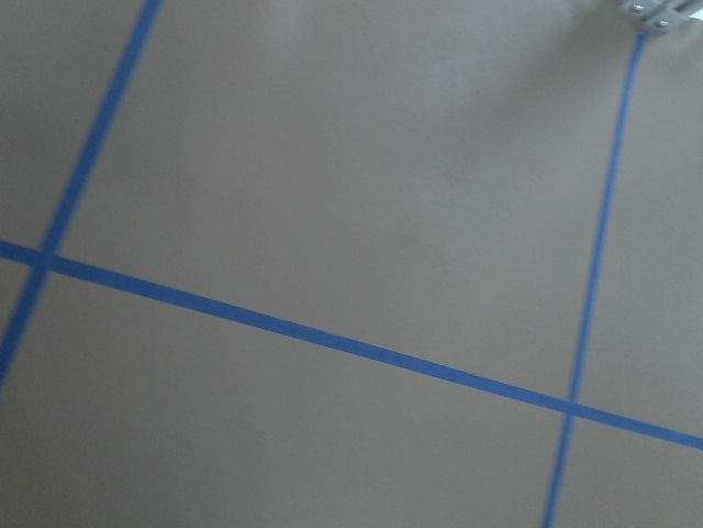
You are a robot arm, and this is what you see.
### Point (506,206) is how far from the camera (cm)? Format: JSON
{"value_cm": 40.2}

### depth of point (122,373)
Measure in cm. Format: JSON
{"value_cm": 30.6}

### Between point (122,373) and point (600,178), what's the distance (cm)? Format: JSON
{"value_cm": 39.7}

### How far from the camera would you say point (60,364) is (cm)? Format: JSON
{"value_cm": 29.7}

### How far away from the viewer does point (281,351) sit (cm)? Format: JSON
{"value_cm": 33.6}

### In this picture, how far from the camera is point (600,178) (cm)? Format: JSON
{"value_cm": 43.4}

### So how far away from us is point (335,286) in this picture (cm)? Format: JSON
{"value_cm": 35.2}

